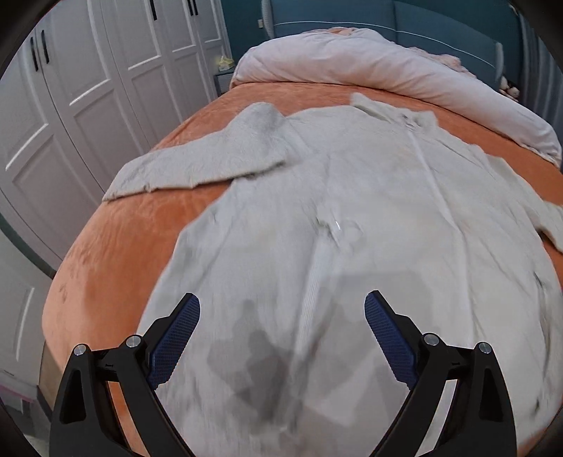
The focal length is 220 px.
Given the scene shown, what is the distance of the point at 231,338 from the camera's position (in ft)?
0.472

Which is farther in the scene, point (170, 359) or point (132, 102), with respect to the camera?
point (132, 102)

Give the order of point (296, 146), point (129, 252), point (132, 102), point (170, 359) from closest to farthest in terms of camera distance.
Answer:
point (170, 359) < point (129, 252) < point (296, 146) < point (132, 102)

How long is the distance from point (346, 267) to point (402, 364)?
111mm

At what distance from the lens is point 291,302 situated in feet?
0.524

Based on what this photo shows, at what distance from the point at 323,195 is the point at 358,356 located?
172mm

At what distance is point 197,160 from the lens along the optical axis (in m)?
0.339

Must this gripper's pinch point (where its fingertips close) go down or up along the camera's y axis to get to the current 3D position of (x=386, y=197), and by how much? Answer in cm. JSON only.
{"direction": "up", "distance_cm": 8.0}

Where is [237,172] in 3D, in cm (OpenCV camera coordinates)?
(-6.3, -9.2, 29.7)

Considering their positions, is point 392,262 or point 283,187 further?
point 283,187

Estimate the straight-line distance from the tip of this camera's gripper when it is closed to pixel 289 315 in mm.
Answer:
33

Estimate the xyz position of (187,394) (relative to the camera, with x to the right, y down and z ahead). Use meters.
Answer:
(-0.069, 0.116, 0.118)

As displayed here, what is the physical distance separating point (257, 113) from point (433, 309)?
1.249 ft

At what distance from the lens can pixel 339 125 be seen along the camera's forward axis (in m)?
0.367

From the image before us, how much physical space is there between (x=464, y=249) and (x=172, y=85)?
5.225 ft

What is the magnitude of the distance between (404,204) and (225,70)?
189.1 centimetres

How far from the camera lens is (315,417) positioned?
104 mm

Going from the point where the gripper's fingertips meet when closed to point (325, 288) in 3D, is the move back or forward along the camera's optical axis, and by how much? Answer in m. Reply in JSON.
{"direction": "forward", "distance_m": 0.033}

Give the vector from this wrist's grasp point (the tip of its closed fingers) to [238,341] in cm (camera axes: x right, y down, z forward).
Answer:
(-3.1, 4.1, 1.2)

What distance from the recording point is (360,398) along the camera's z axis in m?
0.108

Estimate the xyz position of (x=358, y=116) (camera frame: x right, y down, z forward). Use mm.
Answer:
(157, -249, 381)

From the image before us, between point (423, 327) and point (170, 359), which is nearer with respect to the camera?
point (170, 359)

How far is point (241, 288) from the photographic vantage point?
170 millimetres

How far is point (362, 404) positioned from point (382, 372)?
0.086ft

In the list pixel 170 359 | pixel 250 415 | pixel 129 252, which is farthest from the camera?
pixel 129 252

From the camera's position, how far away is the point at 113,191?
1.104ft

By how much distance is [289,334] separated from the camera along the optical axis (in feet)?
0.475
